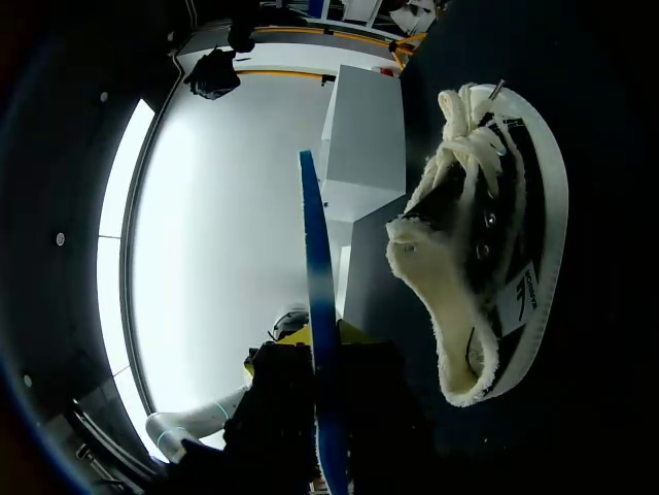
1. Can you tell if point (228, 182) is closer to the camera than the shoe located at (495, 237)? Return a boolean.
false
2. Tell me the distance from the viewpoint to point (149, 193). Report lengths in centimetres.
139.2 centimetres
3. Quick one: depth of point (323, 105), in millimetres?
1513 millimetres
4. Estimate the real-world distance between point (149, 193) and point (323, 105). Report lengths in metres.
1.690 metres
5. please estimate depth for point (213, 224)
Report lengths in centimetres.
147.3 centimetres
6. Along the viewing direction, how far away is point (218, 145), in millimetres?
1449 millimetres
